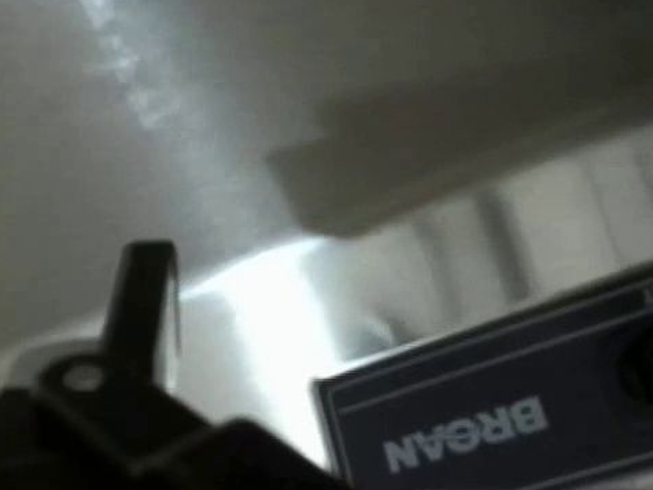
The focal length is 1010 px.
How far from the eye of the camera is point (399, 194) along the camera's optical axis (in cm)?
19.2

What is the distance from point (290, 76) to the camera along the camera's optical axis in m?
0.167

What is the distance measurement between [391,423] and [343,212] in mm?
41

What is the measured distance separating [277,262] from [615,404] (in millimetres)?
69

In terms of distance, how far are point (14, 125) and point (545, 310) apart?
0.322 ft

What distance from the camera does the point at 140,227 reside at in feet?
0.632

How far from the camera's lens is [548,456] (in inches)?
6.94

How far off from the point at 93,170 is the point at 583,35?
0.088 meters

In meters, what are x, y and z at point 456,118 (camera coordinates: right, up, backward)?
(0.023, 0.022, -0.179)

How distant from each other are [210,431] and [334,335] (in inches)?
3.86

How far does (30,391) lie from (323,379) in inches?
3.48

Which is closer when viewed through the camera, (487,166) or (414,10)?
(414,10)

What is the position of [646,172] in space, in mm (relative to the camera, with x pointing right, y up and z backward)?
(56, 13, -179)

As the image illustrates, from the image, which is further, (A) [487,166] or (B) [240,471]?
(A) [487,166]

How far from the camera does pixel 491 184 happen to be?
18.9cm

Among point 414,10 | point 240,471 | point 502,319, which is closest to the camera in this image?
point 240,471

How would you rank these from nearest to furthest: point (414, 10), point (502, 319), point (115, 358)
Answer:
point (115, 358)
point (414, 10)
point (502, 319)

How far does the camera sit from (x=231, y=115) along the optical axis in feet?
0.567

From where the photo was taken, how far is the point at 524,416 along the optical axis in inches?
7.06

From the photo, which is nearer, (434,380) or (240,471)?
(240,471)

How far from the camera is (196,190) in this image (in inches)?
7.36

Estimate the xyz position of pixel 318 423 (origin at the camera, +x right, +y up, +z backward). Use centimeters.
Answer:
(-0.2, -3.4, -19.3)

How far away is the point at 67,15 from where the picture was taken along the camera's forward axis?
0.152 meters
